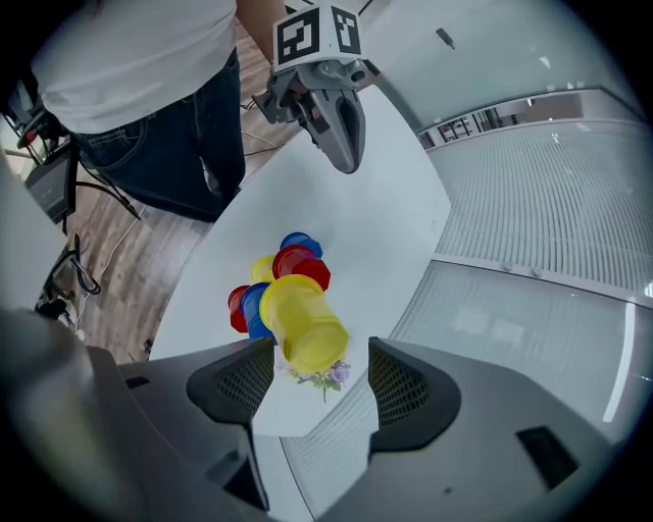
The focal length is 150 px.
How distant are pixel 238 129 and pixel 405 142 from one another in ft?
1.69

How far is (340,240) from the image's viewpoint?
35.8 centimetres

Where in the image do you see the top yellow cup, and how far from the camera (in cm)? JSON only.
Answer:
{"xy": [304, 323], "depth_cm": 8.5}

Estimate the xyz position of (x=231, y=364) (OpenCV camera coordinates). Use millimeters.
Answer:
(-45, 51, 61)

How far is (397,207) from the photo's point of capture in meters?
0.42

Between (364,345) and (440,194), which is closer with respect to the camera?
(364,345)

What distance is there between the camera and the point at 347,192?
1.131ft

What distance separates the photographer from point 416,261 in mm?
497

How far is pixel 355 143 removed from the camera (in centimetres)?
15.5

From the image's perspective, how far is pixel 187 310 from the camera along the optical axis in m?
0.24

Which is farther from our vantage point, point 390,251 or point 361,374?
point 361,374

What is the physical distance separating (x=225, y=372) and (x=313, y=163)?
359 mm

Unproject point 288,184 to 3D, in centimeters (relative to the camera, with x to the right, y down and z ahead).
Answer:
(-7.0, -15.4, 28.8)

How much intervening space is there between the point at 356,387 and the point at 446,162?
1400 mm

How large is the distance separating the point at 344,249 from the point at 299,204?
147mm

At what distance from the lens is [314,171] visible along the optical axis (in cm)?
30.5

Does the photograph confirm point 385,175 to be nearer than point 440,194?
Yes

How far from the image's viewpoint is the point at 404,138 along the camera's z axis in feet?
1.28
